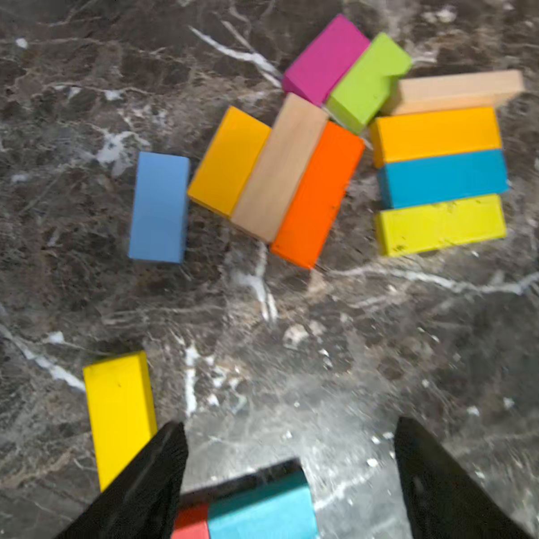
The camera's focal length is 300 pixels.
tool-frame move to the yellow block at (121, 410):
left 91 mm, then down 56 mm, then forward 52 mm
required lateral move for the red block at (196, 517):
left
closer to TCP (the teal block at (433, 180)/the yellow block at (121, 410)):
the yellow block
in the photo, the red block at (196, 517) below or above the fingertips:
below
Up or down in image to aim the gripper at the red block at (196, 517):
down
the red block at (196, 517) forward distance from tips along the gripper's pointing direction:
30 mm
